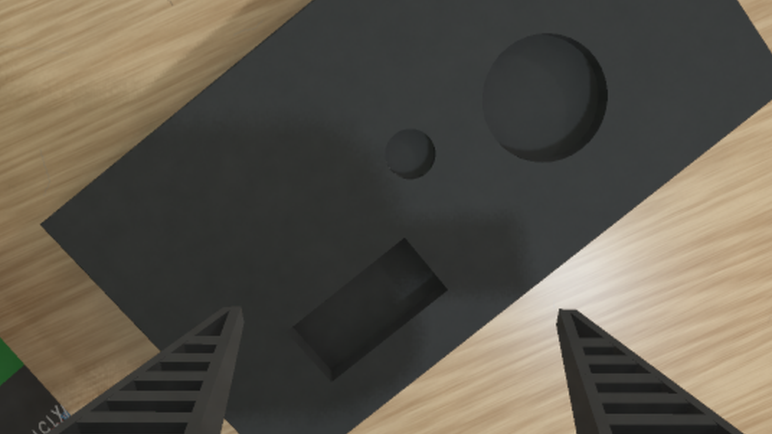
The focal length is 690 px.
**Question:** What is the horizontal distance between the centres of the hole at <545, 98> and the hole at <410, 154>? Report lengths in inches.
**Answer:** Approximately 1.4 inches.

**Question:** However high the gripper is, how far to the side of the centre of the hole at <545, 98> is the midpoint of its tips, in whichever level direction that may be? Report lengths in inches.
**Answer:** Approximately 2.3 inches.

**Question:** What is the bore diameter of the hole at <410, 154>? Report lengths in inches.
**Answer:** Approximately 0.5 inches.

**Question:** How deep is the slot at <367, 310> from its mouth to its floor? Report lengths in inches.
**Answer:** Approximately 0.3 inches.

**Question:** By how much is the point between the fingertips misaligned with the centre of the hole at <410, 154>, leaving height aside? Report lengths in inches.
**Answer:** Approximately 1.2 inches.

